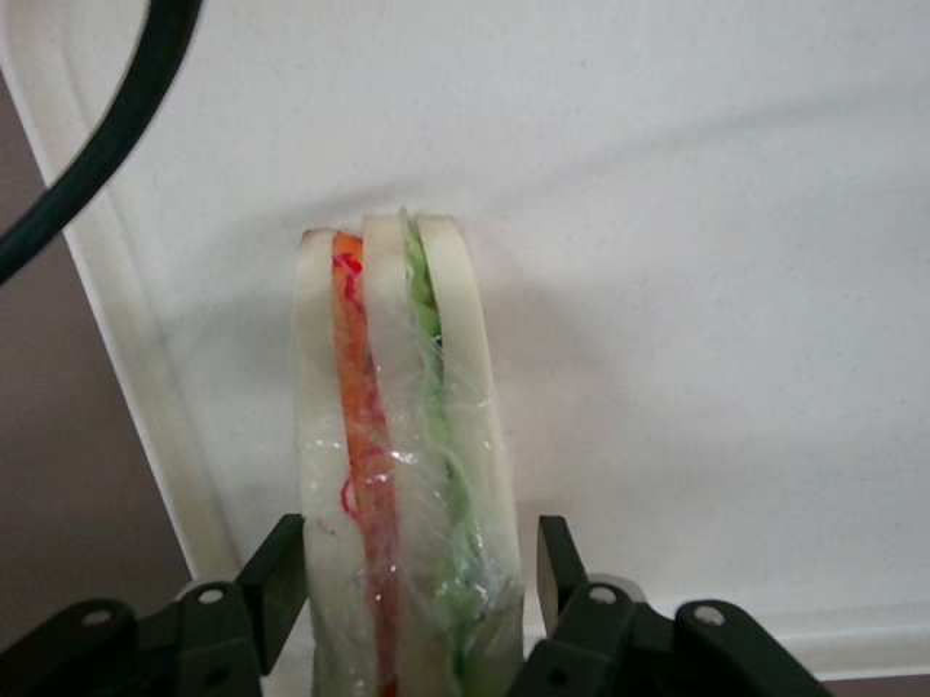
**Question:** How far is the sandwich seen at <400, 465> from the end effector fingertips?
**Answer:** About 4.6 centimeters from the sandwich seen at <400, 465>.

